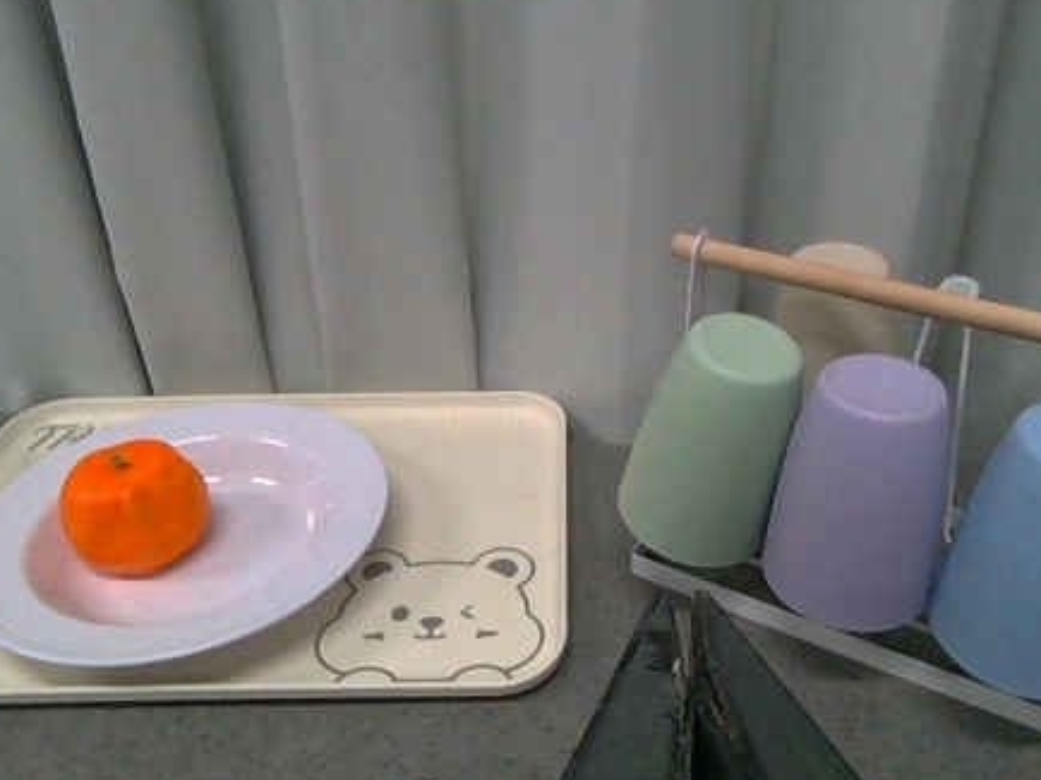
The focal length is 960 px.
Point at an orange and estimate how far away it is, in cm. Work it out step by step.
Pixel: (135, 507)
Endpoints: (116, 445), (153, 571)
Apparent size = sqrt((153 - 116)^2 + (571 - 445)^2) = 131 px
True size ≈ 7.2 cm
Depth = focal length * true size / apparent size = 960 * 7.2 / 131 = 52.8 cm
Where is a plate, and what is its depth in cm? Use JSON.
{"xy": [296, 478], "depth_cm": 59.5}
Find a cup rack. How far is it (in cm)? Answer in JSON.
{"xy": [907, 654], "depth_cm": 46.6}
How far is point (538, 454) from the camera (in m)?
0.63
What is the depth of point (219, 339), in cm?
64.5
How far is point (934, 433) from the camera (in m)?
0.38
